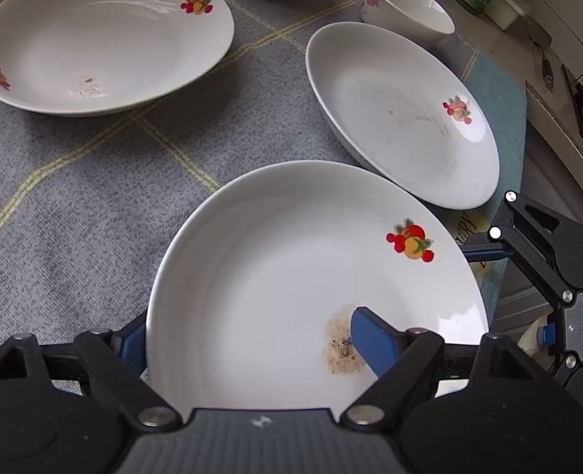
<question>how far past the dirty fruit-print plate at pixel x=289, y=280 is the point at x=329, y=120, depth-wise</question>
<answer>Seen from the camera, the point at x=329, y=120 lies further off than the dirty fruit-print plate at pixel x=289, y=280 by about 3.4 centimeters.</answer>
<question>Of the two, the point at x=63, y=312 and the point at x=332, y=220, which one is farther back?</question>
<answer>Of the two, the point at x=63, y=312 and the point at x=332, y=220, the farther is the point at x=332, y=220.</answer>
<question>distance camera the point at x=320, y=245</question>
<answer>The image puts the point at x=320, y=245 at a depth of 18.4 centimeters.</answer>
<question>Can you estimate how far the dirty fruit-print plate at pixel x=289, y=280 is from the point at x=56, y=172?</question>
<answer>The Euclidean distance from the point at x=56, y=172 to the dirty fruit-print plate at pixel x=289, y=280 measures 13.6 centimeters.</answer>
<question>What's the depth to the point at x=461, y=74?</question>
<answer>Relative to the camera, the point at x=461, y=74 sits at a depth of 36.3 centimeters.</answer>
<question>Depth check: which is nearer the camera, the point at x=56, y=172 or the point at x=172, y=151?</question>
<answer>In the comparison between the point at x=56, y=172 and the point at x=172, y=151, the closer to the camera is the point at x=56, y=172.</answer>
<question>Please estimate how far the point at x=63, y=312 lies from the point at x=172, y=151.</question>
<answer>A string stretched from the point at x=63, y=312 to the point at x=172, y=151 would measure 10.7 centimeters.</answer>
<question>Find the real distance, not the image one, between the point at x=332, y=220 and the point at x=320, y=245.</question>
<answer>A straight line from the point at x=332, y=220 to the point at x=320, y=245 would be 1.5 centimeters long.</answer>
